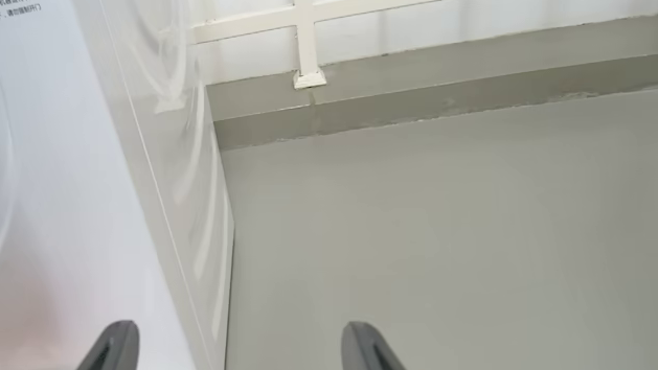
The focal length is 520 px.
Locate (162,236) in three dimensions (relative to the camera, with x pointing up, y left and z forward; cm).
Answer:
(-4.1, 13.9, 41.8)

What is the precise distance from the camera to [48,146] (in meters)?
0.341

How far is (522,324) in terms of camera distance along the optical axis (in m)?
0.673

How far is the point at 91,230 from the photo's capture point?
0.376 meters

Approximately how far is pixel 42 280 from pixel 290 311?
391mm

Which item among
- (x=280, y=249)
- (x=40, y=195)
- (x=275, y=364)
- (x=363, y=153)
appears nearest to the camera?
(x=40, y=195)

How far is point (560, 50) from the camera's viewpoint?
4.293 ft

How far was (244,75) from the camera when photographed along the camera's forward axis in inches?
53.88

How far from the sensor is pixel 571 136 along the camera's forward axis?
3.650 ft

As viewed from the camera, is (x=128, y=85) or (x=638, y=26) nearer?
(x=128, y=85)

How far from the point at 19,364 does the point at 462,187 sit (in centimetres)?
77.8

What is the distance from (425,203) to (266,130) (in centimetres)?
43.2

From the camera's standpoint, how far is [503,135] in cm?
114.6

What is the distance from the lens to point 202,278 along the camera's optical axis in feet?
1.815

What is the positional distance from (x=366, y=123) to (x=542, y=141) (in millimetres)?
347

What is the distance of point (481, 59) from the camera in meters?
1.316

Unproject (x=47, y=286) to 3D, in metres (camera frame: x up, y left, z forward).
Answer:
(-0.082, 0.237, 0.395)

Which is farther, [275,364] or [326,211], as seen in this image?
[326,211]

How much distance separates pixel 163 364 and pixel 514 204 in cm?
65.8

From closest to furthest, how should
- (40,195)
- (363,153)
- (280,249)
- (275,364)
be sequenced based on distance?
1. (40,195)
2. (275,364)
3. (280,249)
4. (363,153)

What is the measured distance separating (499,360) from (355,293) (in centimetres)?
21.1

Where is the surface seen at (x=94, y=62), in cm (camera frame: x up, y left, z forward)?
(8.0, 14.9, 32.8)

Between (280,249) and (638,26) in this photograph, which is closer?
(280,249)
